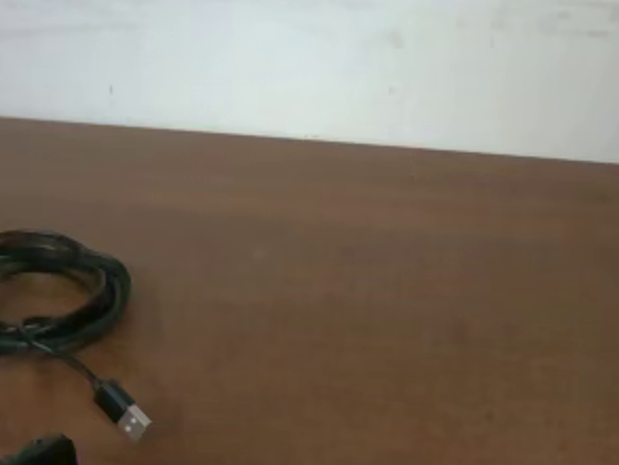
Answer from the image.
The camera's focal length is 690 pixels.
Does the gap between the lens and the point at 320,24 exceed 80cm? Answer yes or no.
No
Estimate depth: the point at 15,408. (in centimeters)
35.8
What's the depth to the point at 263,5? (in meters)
0.601
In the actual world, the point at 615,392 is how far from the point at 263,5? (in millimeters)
431
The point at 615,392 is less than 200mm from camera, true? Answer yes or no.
No
